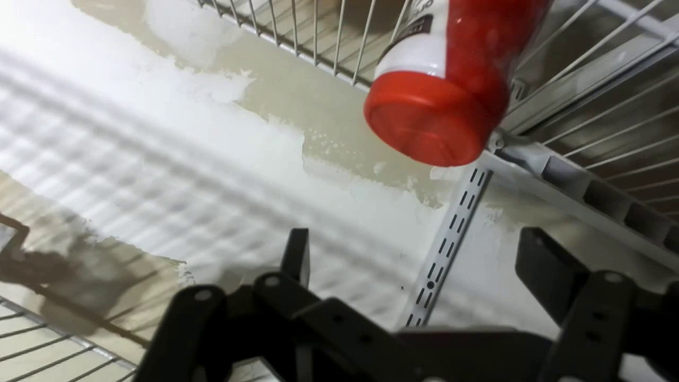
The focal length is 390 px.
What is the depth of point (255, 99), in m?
0.474
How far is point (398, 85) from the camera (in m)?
0.172
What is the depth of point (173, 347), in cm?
8.8
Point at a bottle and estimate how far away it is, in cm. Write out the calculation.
Pixel: (482, 47)
Edges: (392, 42), (509, 91)
Size in pixels = sqrt((509 - 392)**2 + (91 - 42)**2) = 127 px
Actual size ~ 5.8 cm
Distance = focal length * actual size / size in pixels = 390 * 5.8 / 127 = 17.8 cm
